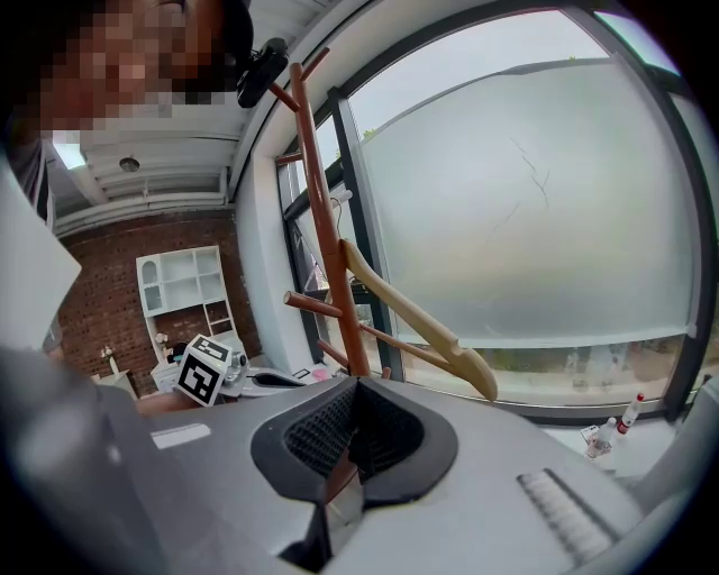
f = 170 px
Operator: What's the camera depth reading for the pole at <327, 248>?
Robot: approximately 0.250 m
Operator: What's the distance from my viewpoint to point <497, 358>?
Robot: approximately 0.667 m
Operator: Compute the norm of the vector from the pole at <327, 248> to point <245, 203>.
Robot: approximately 1.982 m
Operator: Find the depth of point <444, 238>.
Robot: approximately 0.717 m
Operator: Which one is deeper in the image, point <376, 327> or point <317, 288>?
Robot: point <317, 288>
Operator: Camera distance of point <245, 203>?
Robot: approximately 1.547 m
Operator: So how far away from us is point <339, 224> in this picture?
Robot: approximately 1.169 m
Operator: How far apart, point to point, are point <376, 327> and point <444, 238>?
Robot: approximately 0.585 m
